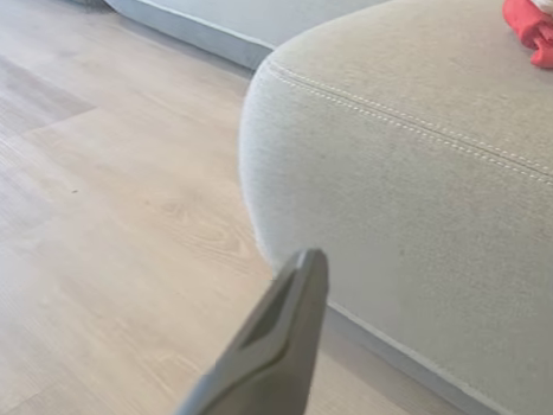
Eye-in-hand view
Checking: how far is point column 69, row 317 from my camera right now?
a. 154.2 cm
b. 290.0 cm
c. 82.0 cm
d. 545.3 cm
c
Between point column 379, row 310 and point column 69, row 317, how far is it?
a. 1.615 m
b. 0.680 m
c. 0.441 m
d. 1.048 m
c
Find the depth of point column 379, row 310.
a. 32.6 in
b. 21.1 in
b
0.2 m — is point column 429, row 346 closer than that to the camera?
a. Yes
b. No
b
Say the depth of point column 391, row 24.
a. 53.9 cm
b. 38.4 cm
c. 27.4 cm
a
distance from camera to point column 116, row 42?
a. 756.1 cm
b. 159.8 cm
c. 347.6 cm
b
